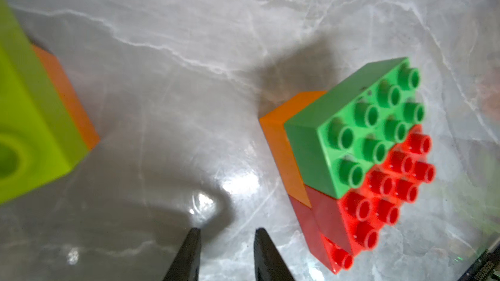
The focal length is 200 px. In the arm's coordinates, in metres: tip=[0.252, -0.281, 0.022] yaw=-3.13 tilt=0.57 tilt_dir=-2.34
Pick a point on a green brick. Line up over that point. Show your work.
Green brick: pixel (344, 132)
Spot straight below the gripper: (218, 228)
Offset right in the image ≈ 0.035 m
Offset up in the image ≈ 0.050 m
Image right, in the arm's axes = (cos(yaw), sin(yaw)) = (cos(-3.13), sin(-3.13)) = (-1.000, -0.012)
Image up, in the arm's axes = (-sin(yaw), cos(yaw)) = (0.012, -1.000)
Move = offset right * image right + offset up * image up = 0.035 * (-1.000, -0.012) + 0.050 * (0.012, -1.000) = (-0.034, -0.050) m
Target = tip + move = (0.252, -0.281) + (-0.034, -0.050) = (0.218, -0.331) m
Length of the move = sqrt((-0.034)^2 + (-0.050)^2) = 0.060 m
Lined up already (within 0.02 m)? 0.060 >= 0.02, so no
